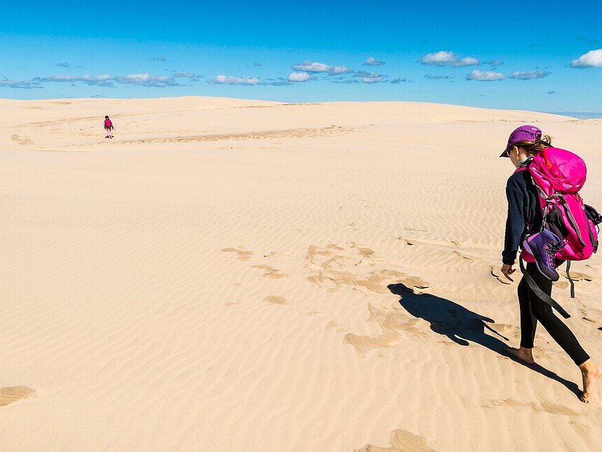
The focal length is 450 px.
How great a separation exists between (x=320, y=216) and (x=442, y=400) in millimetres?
6767

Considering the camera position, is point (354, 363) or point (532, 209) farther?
point (354, 363)

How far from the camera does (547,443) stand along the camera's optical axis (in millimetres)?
3114

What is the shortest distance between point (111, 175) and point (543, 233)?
13.5 meters

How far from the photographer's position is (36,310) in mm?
5246

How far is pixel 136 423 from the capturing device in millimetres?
3400

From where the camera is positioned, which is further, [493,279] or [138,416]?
[493,279]

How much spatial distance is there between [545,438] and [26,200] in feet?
37.5

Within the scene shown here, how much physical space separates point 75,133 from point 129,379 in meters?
31.3

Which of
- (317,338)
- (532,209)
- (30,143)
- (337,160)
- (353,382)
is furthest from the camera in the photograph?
(30,143)

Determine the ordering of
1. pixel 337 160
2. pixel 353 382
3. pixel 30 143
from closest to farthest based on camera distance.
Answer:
1. pixel 353 382
2. pixel 337 160
3. pixel 30 143

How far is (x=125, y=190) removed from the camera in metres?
12.4

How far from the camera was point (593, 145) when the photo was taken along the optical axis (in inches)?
983

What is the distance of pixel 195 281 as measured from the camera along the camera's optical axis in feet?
20.5

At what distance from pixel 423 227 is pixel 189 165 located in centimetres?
985

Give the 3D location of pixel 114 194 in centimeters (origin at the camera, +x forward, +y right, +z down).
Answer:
(1190, -475, -81)

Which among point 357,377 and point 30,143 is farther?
point 30,143

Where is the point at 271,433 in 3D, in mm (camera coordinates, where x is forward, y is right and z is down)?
(3306, -210, 1490)

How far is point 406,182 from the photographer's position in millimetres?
14313

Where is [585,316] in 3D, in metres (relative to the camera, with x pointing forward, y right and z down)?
(5.14, 3.34, 1.06)

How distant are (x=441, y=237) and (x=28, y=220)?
26.4ft

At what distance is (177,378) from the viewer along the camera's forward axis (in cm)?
397

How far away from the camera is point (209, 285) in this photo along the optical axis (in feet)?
20.1
